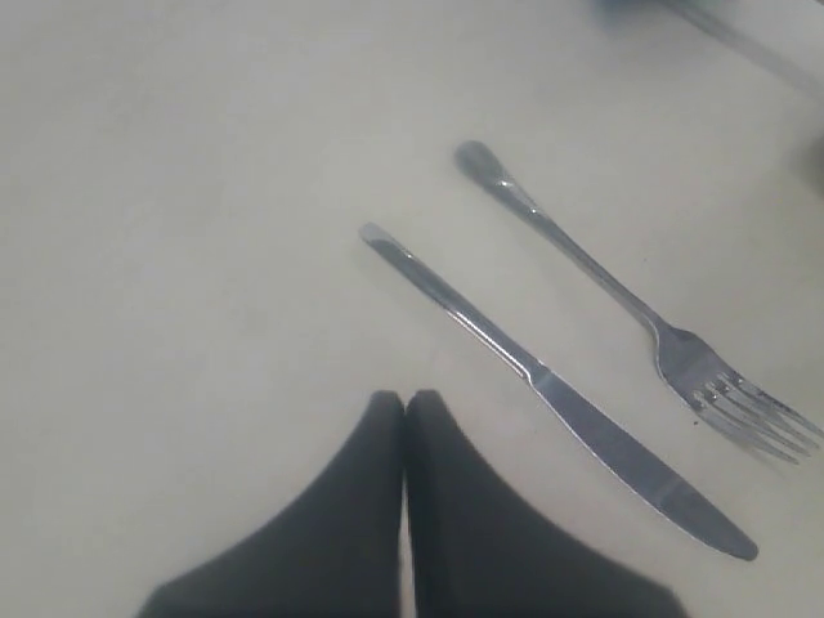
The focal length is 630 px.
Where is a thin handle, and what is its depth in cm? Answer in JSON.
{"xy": [393, 251], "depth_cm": 31.4}
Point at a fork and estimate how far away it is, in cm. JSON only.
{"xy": [725, 399], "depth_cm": 26.6}
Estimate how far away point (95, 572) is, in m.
0.258
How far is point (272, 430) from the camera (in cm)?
27.7
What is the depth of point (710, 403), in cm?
26.6
